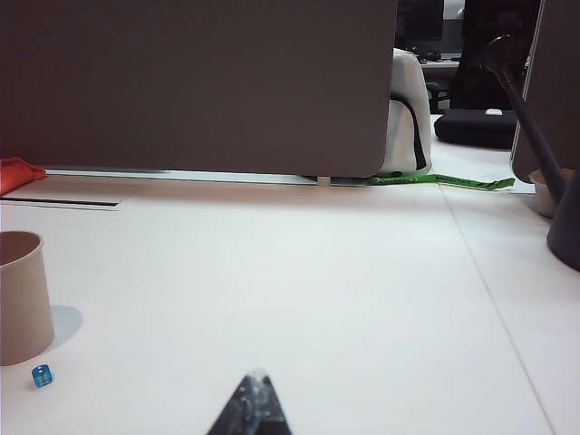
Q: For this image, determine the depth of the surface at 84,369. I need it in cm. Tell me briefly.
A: The camera sees the surface at 84,369 at a depth of 33.4 cm.
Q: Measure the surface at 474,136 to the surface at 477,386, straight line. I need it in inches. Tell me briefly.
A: distance from the surface at 474,136 to the surface at 477,386 is roughly 30.1 in
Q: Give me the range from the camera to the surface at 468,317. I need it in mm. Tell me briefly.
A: Looking through the camera, the surface at 468,317 is about 387 mm away.
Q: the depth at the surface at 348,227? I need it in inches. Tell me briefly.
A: Measured from the camera, the surface at 348,227 is 22.3 in away.
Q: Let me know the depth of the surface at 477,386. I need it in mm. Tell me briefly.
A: The distance from the camera to the surface at 477,386 is 312 mm.
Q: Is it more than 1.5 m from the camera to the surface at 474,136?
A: No
